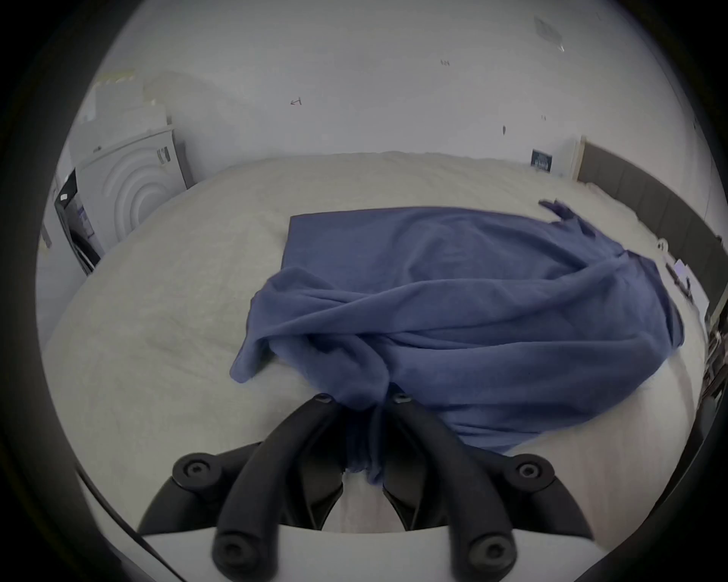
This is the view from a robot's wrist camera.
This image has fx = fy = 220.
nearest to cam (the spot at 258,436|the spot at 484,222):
The spot at 258,436.
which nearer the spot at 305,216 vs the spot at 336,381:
The spot at 336,381.
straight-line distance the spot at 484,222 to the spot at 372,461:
25.8 centimetres.
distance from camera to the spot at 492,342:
12.3 centimetres.
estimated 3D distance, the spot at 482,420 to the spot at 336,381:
8.2 centimetres.
